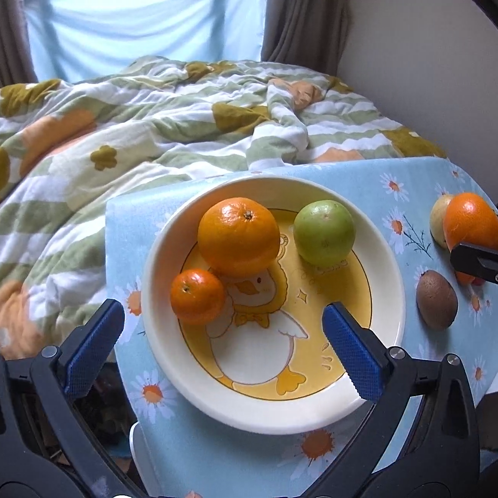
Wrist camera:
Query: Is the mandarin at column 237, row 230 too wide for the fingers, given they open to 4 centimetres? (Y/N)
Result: Y
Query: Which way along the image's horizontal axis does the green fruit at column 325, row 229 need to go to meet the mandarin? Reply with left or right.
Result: left
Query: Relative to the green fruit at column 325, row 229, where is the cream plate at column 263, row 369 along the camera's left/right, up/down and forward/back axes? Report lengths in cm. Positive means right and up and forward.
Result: (-4.4, -9.7, -1.3)
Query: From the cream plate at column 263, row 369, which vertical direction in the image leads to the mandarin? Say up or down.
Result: up
